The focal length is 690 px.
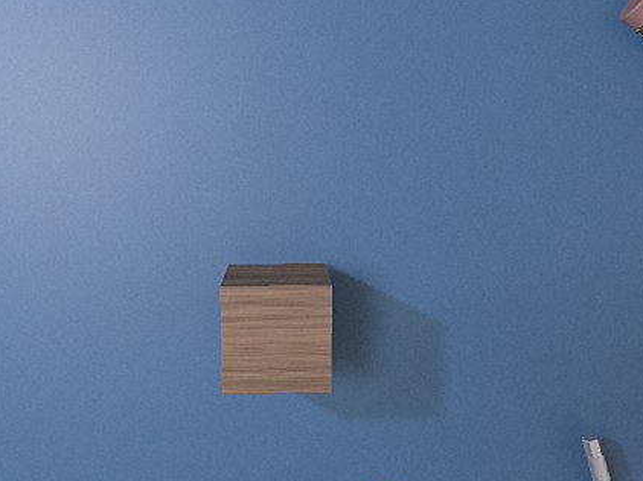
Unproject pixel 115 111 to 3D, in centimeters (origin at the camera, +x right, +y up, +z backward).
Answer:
(-10.7, 6.7, -35.2)

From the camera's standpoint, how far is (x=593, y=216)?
1.230 feet

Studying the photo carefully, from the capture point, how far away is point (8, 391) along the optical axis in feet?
1.22

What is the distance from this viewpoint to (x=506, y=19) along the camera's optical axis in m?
0.35

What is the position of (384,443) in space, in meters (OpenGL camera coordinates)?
(0.035, -0.113, -0.390)

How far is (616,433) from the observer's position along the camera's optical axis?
396 mm

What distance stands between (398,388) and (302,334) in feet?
0.29

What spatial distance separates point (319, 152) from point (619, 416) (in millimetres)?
222

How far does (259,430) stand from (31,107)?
0.21m

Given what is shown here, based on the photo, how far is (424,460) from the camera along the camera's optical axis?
39.2 cm

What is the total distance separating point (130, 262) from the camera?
0.36 m

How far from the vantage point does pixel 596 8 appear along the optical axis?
1.171 feet

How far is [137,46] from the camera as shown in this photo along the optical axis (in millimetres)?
347

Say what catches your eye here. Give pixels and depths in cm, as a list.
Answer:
- cube [276, 328]: 32.2 cm
